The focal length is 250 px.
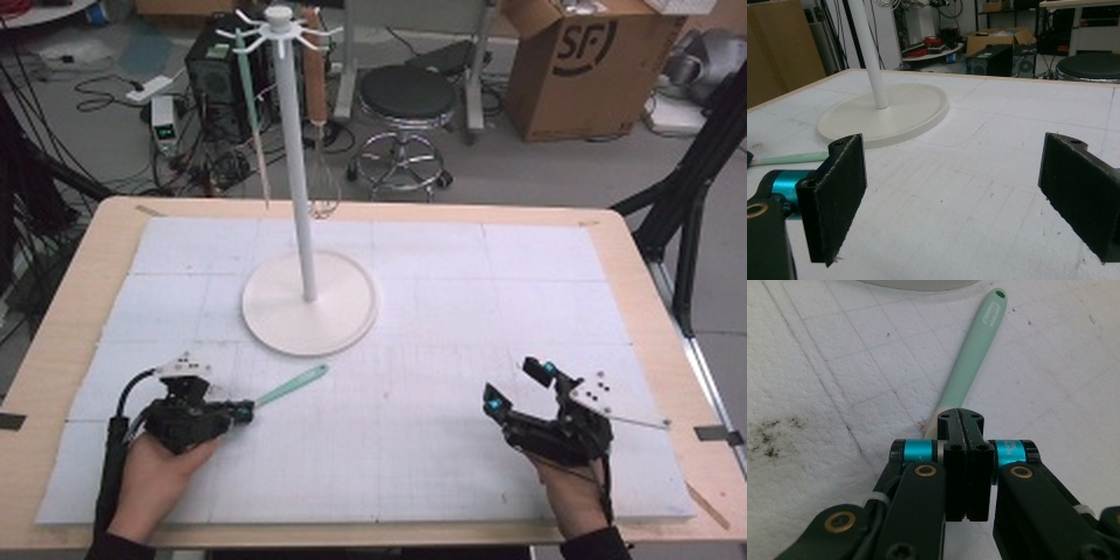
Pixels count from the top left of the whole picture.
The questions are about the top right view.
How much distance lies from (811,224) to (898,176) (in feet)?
0.655

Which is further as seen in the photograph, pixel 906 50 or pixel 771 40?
pixel 906 50

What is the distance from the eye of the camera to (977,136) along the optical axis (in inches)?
12.23

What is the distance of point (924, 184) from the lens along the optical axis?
249mm

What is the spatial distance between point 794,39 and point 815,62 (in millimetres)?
222

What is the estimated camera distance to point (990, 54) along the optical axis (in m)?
1.758

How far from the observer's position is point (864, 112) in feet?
1.310

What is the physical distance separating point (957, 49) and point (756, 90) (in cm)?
217.0

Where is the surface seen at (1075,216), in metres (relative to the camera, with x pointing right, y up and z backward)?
(0.047, -0.025, -0.085)

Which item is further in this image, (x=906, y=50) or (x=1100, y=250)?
(x=906, y=50)

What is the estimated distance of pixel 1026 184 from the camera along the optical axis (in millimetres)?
231

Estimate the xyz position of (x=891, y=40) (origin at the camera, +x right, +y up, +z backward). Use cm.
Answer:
(-43.2, 101.2, -255.3)

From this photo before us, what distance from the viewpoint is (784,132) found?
401 millimetres

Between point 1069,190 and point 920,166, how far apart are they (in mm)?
198

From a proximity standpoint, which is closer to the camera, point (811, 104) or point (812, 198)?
point (812, 198)

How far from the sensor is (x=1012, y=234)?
0.621 ft

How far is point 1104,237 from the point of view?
72 millimetres

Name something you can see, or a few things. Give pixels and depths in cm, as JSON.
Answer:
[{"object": "spatula", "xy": [790, 158], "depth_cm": 31.7}]
